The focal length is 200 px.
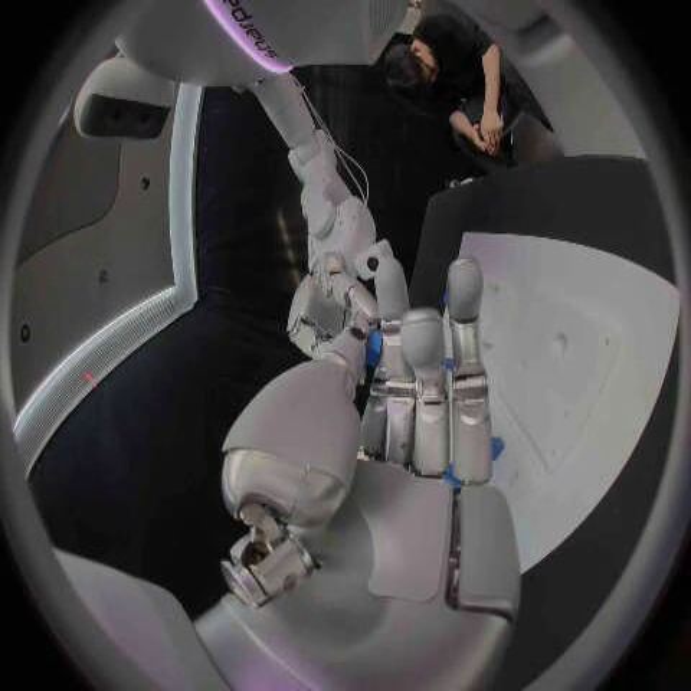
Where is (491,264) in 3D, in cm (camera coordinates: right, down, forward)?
(21.6, -9.9, 23.8)

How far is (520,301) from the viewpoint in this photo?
17.6cm

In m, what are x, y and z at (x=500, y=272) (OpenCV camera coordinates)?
(0.213, -0.082, 0.217)

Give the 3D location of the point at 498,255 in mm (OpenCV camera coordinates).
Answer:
(218, -105, 221)

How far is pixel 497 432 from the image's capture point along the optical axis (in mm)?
186

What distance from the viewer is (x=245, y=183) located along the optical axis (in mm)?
1130

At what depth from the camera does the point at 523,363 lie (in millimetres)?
162

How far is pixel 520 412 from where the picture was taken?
6.09 inches

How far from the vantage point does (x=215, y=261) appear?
1.436 meters

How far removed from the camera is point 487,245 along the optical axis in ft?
0.821

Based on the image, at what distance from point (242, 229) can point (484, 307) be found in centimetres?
159.2

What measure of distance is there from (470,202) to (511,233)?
165 millimetres

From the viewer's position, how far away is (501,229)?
0.218m

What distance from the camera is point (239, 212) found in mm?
1223
